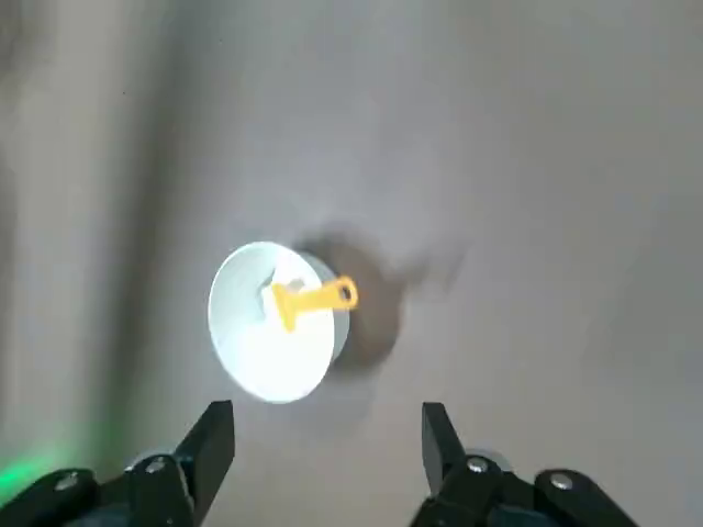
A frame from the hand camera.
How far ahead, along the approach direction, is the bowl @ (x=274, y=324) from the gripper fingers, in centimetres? 19.8 centimetres
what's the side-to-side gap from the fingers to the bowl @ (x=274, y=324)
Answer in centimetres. 5.8 centimetres to the left
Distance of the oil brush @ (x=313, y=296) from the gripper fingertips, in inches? 5.6 inches
